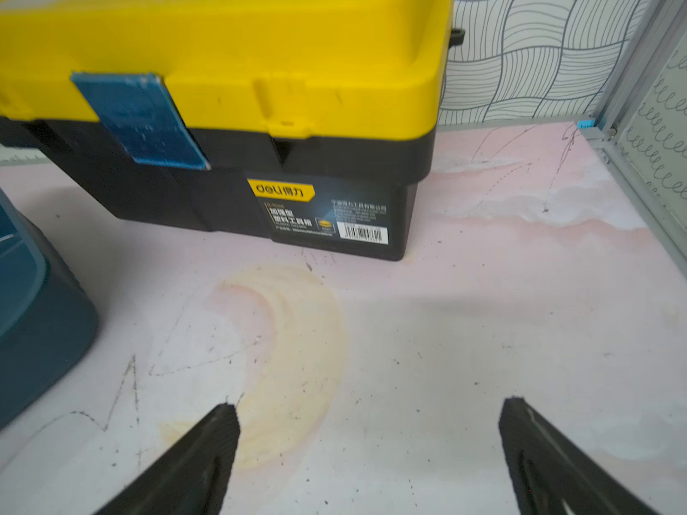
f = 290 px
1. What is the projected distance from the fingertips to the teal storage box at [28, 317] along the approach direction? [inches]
4
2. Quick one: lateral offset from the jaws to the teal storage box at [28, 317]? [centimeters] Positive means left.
23
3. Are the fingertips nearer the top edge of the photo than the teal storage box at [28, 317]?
no
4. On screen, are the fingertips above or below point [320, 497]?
above
